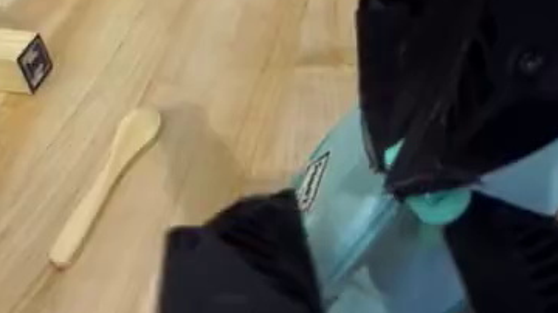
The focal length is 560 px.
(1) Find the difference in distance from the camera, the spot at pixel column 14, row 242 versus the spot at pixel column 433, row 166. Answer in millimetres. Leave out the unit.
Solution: 136
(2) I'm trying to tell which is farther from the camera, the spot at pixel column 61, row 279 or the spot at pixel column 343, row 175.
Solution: spot at pixel column 61, row 279
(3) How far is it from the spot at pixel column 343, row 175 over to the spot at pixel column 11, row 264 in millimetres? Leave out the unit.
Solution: 175
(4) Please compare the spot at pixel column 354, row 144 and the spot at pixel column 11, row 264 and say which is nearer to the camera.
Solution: spot at pixel column 354, row 144
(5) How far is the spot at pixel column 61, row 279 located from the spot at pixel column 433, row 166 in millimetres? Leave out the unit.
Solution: 198
